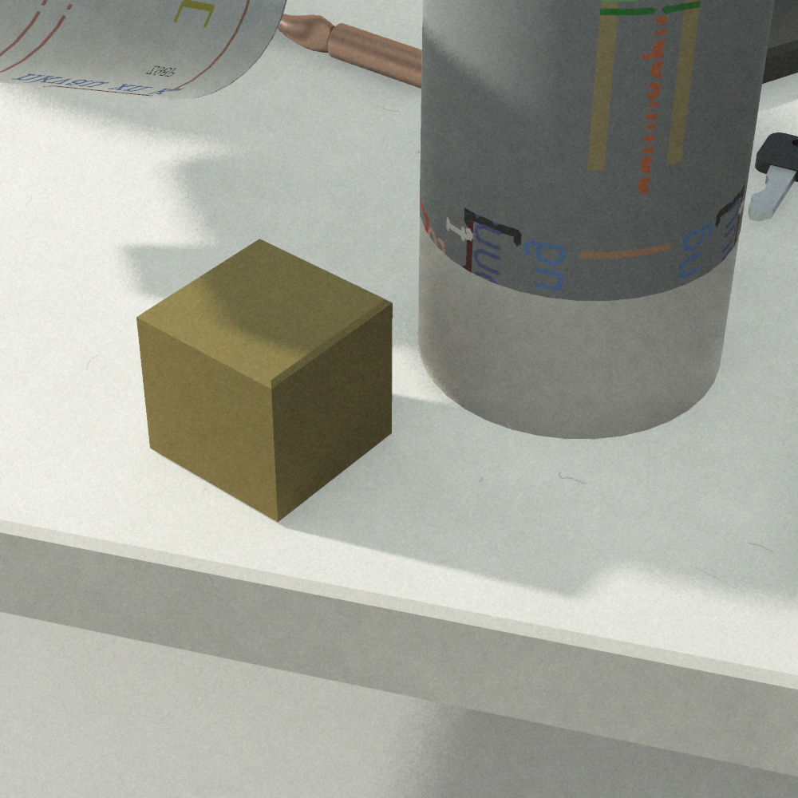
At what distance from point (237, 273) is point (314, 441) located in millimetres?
43

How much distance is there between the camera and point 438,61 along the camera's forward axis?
0.390 meters

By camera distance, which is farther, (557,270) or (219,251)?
(219,251)

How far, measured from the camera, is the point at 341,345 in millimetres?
394

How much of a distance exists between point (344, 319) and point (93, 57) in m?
0.084

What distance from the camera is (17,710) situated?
4.953ft

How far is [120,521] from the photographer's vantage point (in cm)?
40.4

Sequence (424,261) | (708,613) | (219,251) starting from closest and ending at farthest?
(708,613) → (424,261) → (219,251)

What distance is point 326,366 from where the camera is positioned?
0.392 metres

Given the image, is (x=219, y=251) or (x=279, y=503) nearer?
(x=279, y=503)

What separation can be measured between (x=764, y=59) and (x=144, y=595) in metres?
0.180

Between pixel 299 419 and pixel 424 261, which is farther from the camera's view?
pixel 424 261

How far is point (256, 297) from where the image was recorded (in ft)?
1.320

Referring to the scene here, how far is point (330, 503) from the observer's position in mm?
409

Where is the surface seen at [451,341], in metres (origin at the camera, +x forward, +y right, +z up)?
(0.428, 0.012, 0.013)

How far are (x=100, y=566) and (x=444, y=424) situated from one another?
0.288 feet

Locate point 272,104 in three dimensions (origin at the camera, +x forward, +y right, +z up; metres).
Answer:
(0.549, -0.038, 0.089)

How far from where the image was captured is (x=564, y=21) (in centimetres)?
36.1

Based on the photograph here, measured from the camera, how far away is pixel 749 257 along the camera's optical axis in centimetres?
48.7

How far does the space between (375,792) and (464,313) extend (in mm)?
1080

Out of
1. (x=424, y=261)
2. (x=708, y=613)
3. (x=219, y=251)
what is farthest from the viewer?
(x=219, y=251)

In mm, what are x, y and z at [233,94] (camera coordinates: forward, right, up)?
(554, -50, 93)

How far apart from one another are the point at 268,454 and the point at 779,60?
24.7 centimetres
